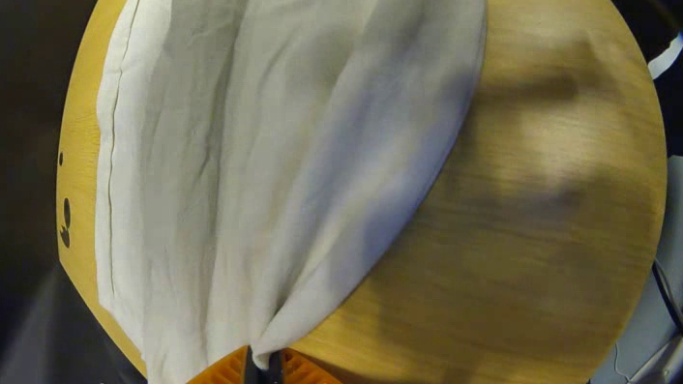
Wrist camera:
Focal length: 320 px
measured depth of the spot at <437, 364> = 0.093m
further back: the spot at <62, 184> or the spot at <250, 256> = The spot at <62, 184>
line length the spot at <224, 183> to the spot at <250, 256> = 0.041m
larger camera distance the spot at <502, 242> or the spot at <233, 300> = The spot at <233, 300>
